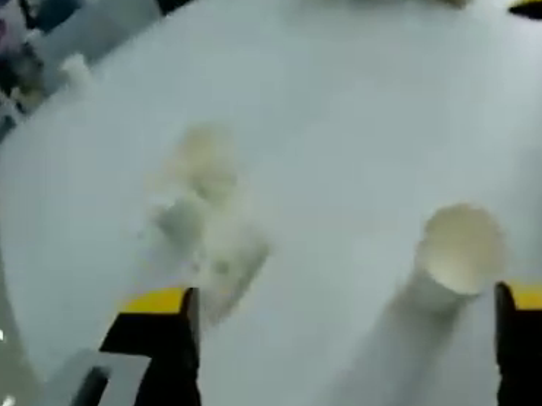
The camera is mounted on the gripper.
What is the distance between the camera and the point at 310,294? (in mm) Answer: 302
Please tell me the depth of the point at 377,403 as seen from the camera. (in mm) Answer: 226
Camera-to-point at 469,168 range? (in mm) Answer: 330
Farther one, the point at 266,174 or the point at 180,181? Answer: point at 266,174
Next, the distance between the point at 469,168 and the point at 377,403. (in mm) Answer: 295
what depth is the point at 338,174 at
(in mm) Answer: 375
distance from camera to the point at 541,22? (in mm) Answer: 488
